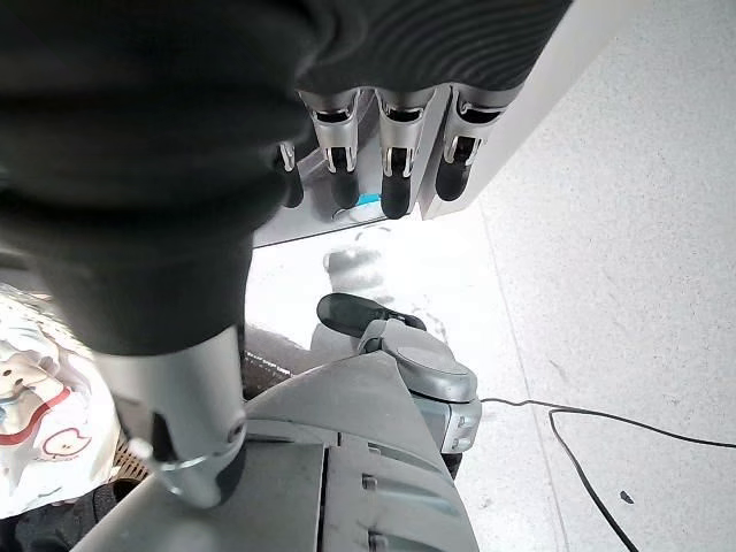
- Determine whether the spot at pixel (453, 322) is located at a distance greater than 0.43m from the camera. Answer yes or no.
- Yes
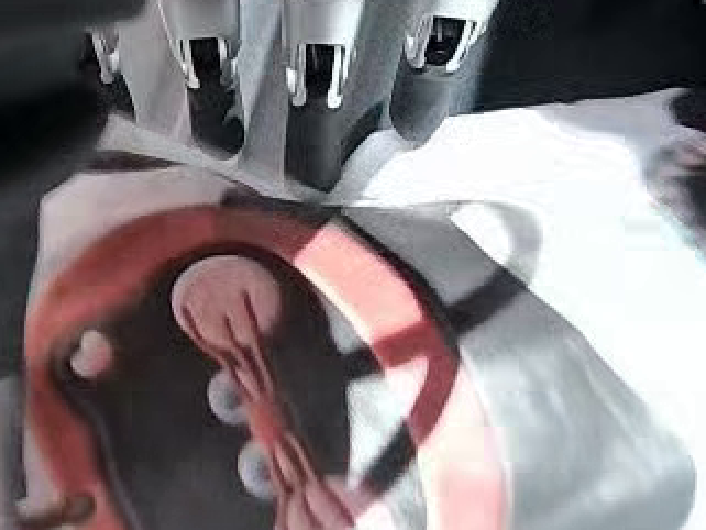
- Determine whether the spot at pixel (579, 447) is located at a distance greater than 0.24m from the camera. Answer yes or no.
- No
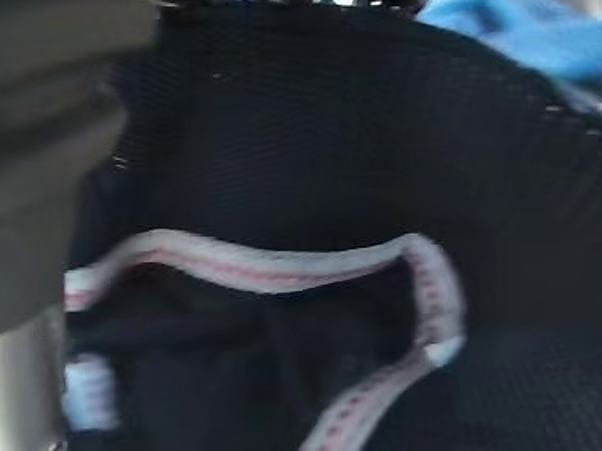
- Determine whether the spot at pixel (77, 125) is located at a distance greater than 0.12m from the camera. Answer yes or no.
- No
